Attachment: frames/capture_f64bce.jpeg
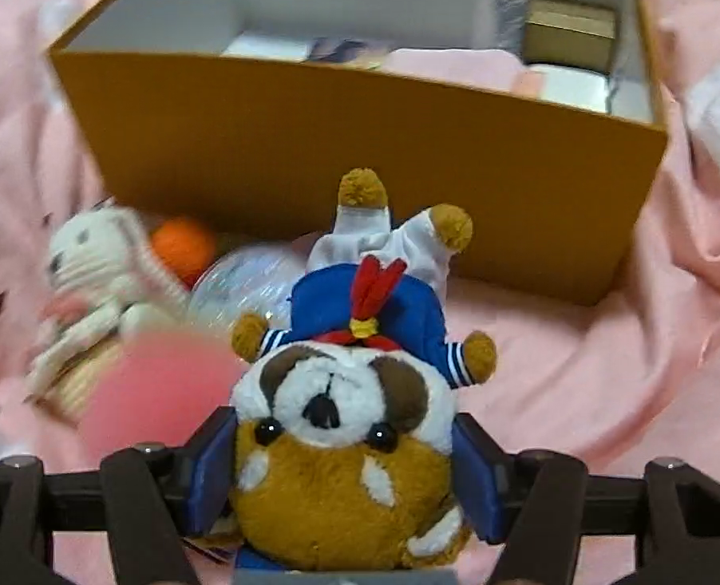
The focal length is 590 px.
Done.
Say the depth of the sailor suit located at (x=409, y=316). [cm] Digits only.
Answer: 15.6
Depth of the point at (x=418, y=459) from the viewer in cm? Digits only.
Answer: 11.9
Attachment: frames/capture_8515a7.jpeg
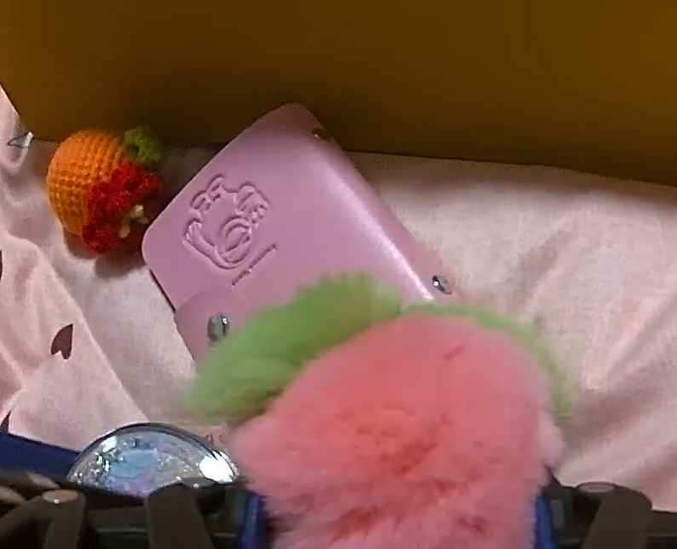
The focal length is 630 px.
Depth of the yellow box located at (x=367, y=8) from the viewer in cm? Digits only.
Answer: 17.6
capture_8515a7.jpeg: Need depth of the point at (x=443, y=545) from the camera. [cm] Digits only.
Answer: 9.7
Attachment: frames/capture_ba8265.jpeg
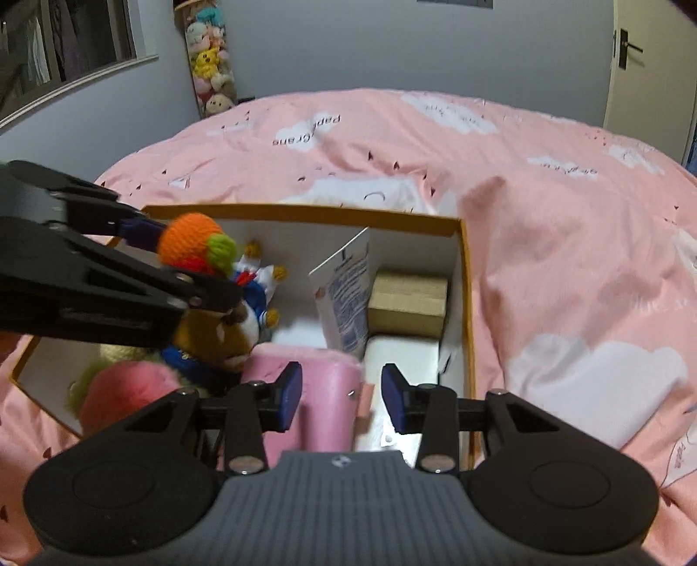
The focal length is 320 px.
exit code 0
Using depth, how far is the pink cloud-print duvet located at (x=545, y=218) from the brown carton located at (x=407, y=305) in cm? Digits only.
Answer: 14.3
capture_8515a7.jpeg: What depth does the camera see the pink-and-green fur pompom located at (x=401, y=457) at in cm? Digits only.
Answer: 10.5
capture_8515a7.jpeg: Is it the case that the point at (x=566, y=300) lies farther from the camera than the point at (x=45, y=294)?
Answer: no
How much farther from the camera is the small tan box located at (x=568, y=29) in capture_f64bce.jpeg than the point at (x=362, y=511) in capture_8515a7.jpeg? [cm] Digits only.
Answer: 24.3
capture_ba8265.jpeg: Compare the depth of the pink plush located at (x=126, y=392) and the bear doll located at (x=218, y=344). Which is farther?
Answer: bear doll
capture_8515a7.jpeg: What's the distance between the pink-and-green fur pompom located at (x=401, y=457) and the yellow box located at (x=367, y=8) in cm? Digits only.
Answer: 13.1
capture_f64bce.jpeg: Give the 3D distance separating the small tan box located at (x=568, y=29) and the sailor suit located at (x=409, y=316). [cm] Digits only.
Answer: 28.3
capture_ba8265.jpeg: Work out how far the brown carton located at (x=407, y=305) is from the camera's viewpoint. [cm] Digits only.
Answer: 24.1
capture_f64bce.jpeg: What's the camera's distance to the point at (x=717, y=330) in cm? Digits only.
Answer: 23.3
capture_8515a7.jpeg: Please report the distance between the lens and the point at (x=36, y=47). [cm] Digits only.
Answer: 22.5
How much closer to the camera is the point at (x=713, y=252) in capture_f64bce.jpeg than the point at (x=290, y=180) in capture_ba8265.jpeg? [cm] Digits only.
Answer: 17.3
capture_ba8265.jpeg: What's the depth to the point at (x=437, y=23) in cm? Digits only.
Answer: 127.6
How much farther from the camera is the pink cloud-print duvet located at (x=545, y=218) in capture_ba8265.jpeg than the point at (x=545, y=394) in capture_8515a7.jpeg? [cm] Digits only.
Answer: 12.1
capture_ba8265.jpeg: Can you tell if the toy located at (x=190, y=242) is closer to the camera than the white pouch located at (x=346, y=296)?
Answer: yes
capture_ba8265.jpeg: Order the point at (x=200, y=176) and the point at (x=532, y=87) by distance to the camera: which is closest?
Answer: point at (x=200, y=176)
